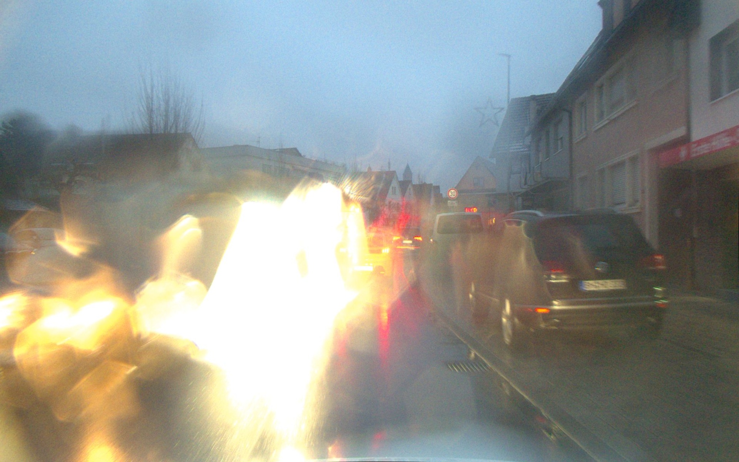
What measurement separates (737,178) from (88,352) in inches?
479

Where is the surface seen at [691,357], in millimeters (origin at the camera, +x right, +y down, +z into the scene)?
(3594, 1409, 7059)

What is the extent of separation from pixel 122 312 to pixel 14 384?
114cm

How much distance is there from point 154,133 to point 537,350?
1713 cm

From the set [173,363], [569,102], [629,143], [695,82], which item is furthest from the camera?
[569,102]

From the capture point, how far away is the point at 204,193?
59.1 m

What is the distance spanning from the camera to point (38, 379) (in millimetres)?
6080

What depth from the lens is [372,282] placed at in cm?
1747

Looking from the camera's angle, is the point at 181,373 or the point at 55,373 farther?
the point at 181,373

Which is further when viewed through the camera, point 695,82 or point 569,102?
point 569,102

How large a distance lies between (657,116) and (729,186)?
4.18 metres

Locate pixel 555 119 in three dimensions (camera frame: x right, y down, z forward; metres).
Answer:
(8.48, -4.82, 29.20)

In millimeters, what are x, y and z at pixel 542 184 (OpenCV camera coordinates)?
(7708, -1896, 28609)

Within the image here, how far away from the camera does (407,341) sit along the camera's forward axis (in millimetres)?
8621

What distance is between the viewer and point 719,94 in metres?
13.0

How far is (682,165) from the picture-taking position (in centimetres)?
1338

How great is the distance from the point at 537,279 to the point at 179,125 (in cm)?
1651

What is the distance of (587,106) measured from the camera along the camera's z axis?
25.3 meters

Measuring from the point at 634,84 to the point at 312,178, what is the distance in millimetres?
62477

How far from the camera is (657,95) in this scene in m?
16.6

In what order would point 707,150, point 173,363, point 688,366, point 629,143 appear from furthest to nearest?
point 629,143 > point 707,150 > point 173,363 > point 688,366

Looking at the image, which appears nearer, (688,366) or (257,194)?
(688,366)

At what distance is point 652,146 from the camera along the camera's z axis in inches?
669
